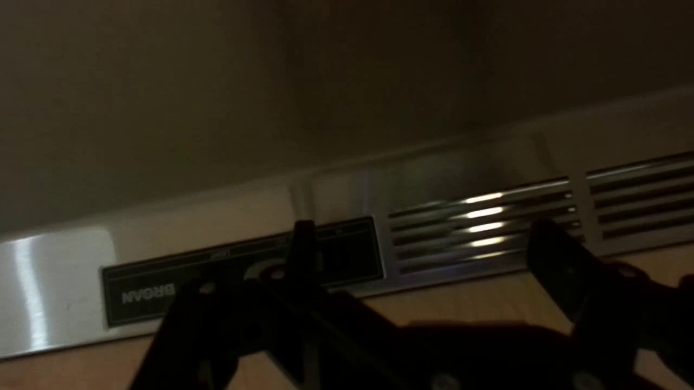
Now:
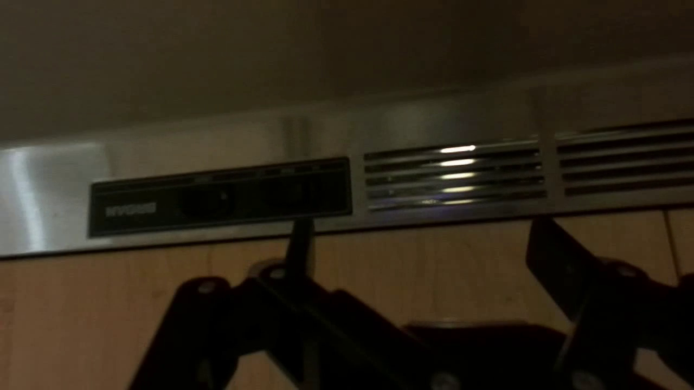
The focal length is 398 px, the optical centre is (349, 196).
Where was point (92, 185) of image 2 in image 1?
[102, 270]
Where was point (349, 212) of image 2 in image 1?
[380, 276]
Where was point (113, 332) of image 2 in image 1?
out of view
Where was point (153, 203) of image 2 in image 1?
[171, 285]
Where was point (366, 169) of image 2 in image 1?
[392, 227]
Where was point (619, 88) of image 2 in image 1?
[649, 118]
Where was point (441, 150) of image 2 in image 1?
[467, 201]
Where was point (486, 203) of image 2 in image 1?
[520, 254]
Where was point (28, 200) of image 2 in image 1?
[36, 293]
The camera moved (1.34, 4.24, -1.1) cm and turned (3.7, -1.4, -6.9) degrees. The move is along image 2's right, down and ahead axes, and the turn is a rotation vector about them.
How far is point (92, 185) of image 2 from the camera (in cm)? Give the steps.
In image 1: (102, 270)
Lens distortion: small
Corrected for the turn = (102, 270) rotated by (-3.7, 1.4, 6.9) degrees = (104, 266)
Shift in y = 266 - 185 = 81 px
Pixels from centre = 266 - 196 = 70 px
Depth = (focal length · move down - pixels from centre · move ahead) / shift = (398 · 4.24 - 70 · (-1.1)) / 81 = (1687.52 - (-77)) / 81 = 1764.52 / 81 = 21.8 cm
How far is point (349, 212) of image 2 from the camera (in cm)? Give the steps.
In image 1: (380, 276)
Lens distortion: small
Corrected for the turn = (380, 276) rotated by (-3.7, 1.4, 6.9) degrees = (379, 307)
Shift in y = 307 - 212 = 95 px
Pixels from centre = 307 - 196 = 111 px
Depth = (focal length · move down - pixels from centre · move ahead) / shift = (398 · 4.24 - 111 · (-1.1)) / 95 = (1687.52 - (-122.1)) / 95 = 1809.62 / 95 = 19.0 cm
